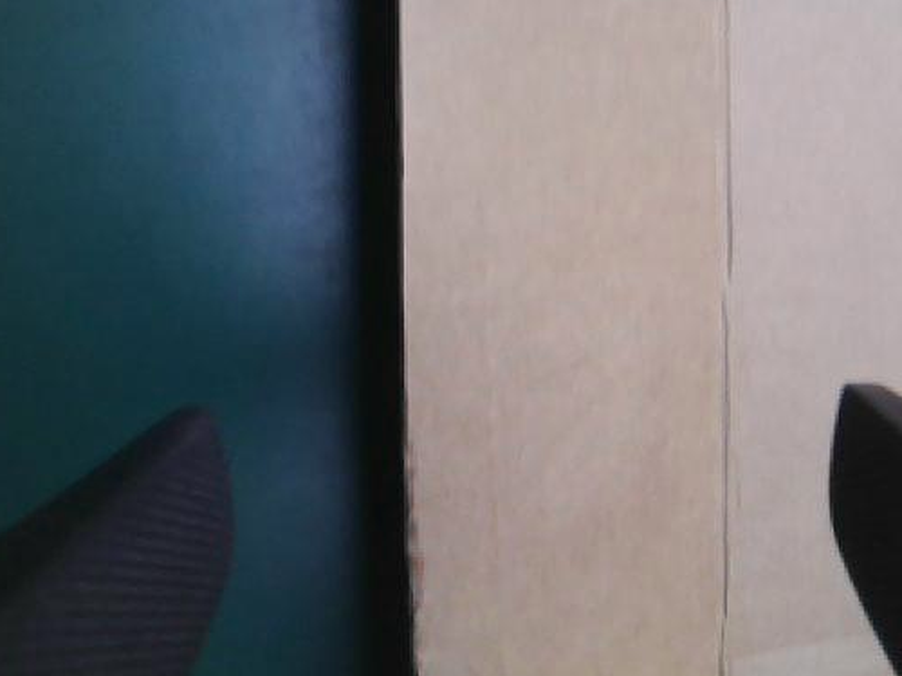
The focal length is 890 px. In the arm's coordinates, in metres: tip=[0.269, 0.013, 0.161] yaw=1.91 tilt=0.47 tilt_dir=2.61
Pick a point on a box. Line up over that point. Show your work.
Box: at (563, 292)
Spot straight below the gripper: (379, 343)
Gap right in the image ≈ 0.047 m
Gap up in the image ≈ 0.008 m
Image right, in the arm's axes = (cos(yaw), sin(yaw)) = (cos(1.91), sin(1.91)) = (-0.333, 0.943)
Image up, in the arm's axes = (-sin(yaw), cos(yaw)) = (-0.943, -0.333)
Move = gap right × image right + gap up × image up = 0.047 × (-0.333, 0.943) + 0.008 × (-0.943, -0.333) = (-0.023, 0.042) m
Target = tip + move = (0.269, 0.013) + (-0.023, 0.042) = (0.246, 0.055) m
Length of the move = √((-0.023)² + 0.042²) = 0.048 m
Lined up before the move (within 0.02 m)? 0.048 ≥ 0.02, so no
